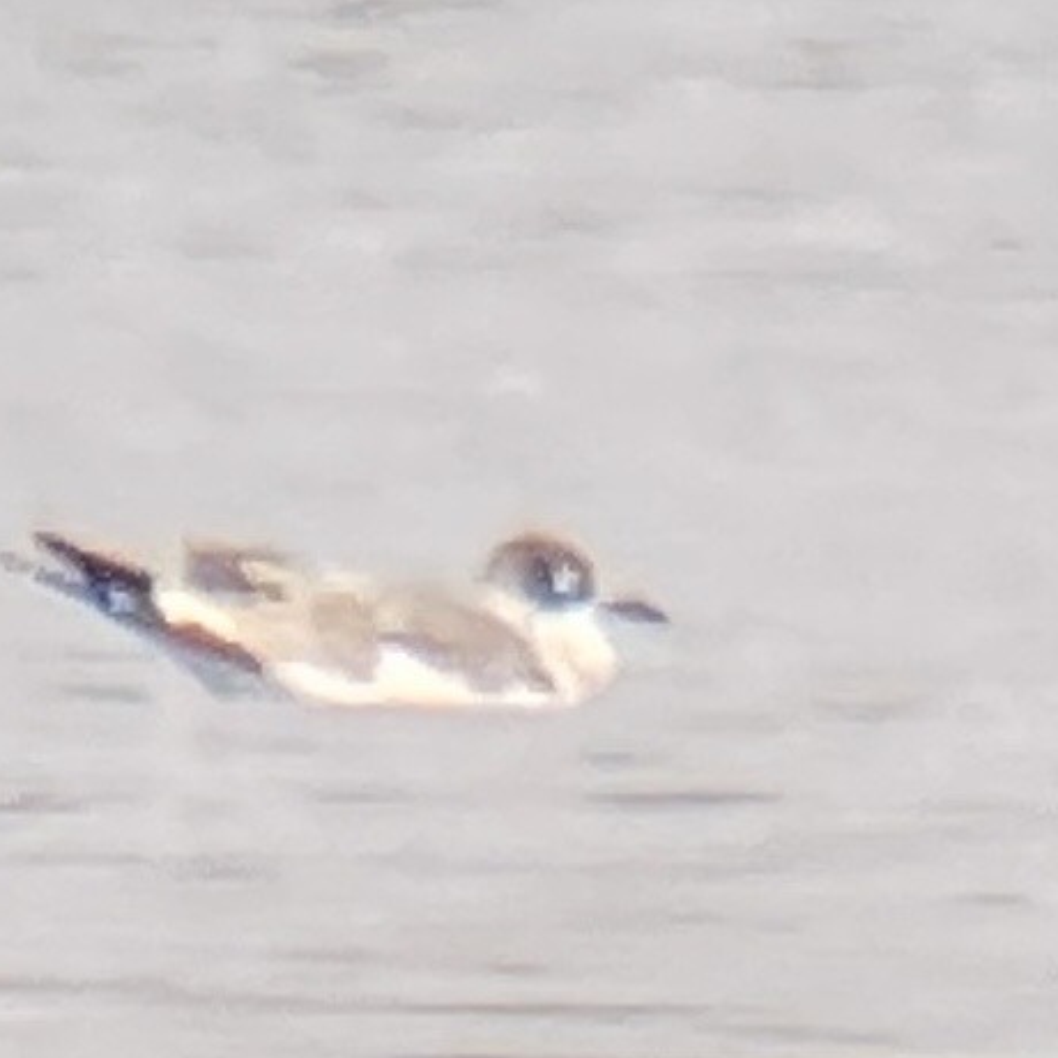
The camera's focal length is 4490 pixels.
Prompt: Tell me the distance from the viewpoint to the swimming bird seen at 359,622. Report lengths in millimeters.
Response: 2159 millimeters

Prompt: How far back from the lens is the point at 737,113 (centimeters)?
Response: 210.4 centimeters

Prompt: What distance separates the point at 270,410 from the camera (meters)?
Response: 2.136 meters

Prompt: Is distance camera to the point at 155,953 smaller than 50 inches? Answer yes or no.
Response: no

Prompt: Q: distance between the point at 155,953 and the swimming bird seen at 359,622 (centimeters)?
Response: 19.8 centimeters

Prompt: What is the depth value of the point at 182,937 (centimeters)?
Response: 220.7 centimeters

